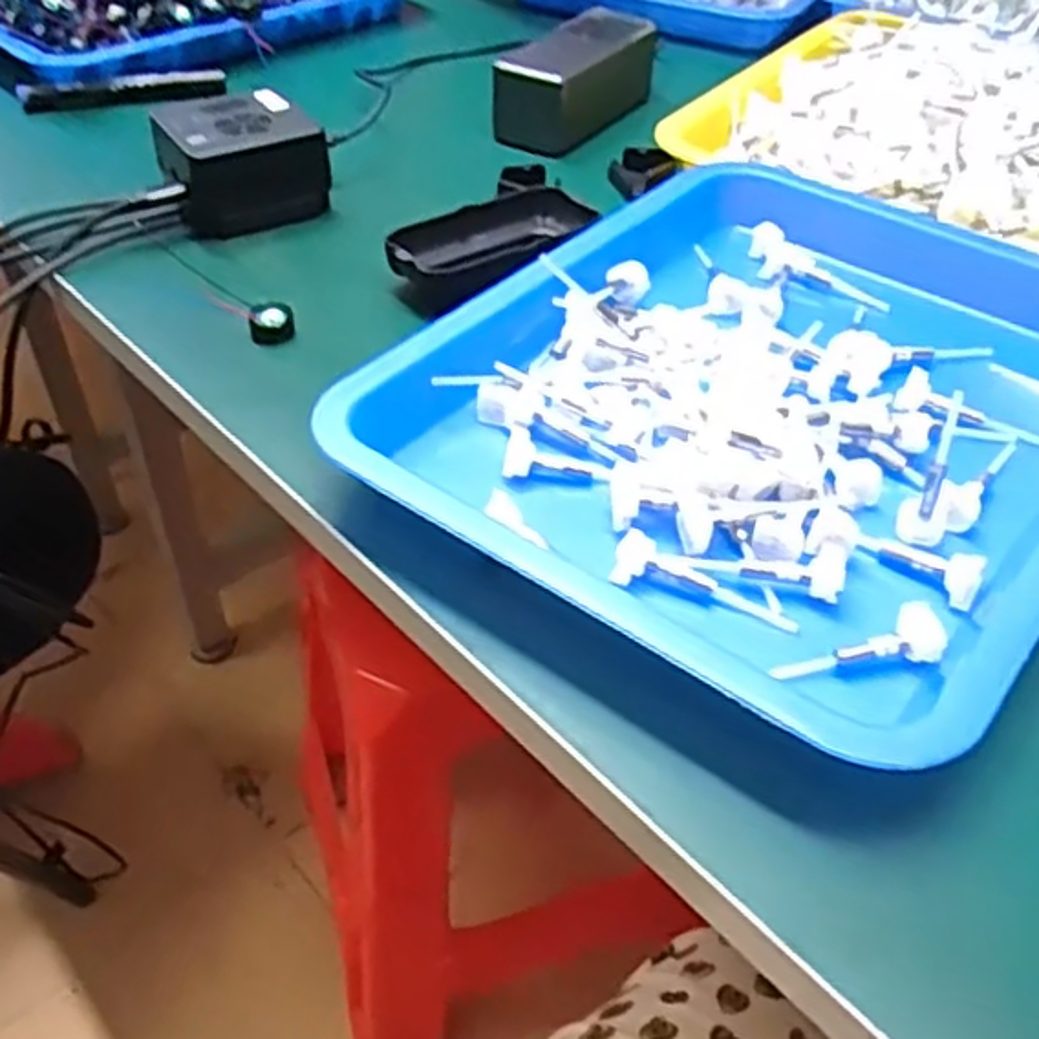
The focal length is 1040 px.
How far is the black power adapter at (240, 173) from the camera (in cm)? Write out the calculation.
Opposite edges: (161, 171), (327, 142)
True span ≈ 9.6 cm
Span in the image = √((327 − 161)² + (171 − 142)²) = 169 px
Distance from the camera = focal length × true span ÷ span in the image = 1040 × 9.6 ÷ 169 = 59.1 cm
